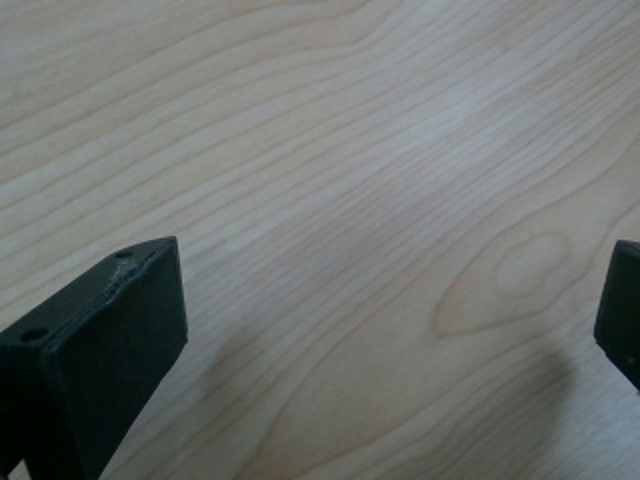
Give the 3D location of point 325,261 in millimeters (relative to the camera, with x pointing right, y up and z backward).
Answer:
(2, -6, -116)

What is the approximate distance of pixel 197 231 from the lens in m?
0.12

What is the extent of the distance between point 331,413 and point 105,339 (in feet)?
0.18

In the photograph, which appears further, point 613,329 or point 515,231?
point 515,231

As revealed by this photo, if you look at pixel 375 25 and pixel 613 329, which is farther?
pixel 375 25

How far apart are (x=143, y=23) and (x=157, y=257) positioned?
4.80 inches

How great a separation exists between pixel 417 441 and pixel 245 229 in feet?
0.23

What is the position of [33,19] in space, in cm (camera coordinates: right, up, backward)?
(-10.7, 8.3, -16.9)

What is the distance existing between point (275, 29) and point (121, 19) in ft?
0.19

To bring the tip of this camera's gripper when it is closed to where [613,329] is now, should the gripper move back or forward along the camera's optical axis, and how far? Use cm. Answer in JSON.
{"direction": "back", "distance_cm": 3.2}

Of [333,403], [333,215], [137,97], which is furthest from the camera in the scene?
[137,97]

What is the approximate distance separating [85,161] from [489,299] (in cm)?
12.5

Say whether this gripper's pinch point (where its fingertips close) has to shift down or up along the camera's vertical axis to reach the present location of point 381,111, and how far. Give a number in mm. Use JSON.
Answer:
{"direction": "up", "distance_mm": 48}

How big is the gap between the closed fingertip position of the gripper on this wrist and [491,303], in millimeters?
28

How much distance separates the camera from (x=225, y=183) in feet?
0.42

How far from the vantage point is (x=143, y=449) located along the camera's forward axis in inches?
3.97

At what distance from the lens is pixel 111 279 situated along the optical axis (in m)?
0.07

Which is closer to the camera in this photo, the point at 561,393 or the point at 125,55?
the point at 561,393

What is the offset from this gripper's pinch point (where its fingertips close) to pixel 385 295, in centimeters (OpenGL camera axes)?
(-0.1, -0.7, 0.2)

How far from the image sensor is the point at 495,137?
129 millimetres

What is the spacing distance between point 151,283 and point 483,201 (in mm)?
88

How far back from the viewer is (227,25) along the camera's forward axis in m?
0.16

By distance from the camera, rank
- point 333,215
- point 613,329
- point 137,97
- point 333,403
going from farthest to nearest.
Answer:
point 137,97, point 333,215, point 333,403, point 613,329

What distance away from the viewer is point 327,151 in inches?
5.17

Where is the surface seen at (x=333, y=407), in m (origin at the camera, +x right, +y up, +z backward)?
(0.003, -0.039, -0.101)

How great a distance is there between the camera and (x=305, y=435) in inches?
3.88

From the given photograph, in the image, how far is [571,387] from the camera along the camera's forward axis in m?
0.10
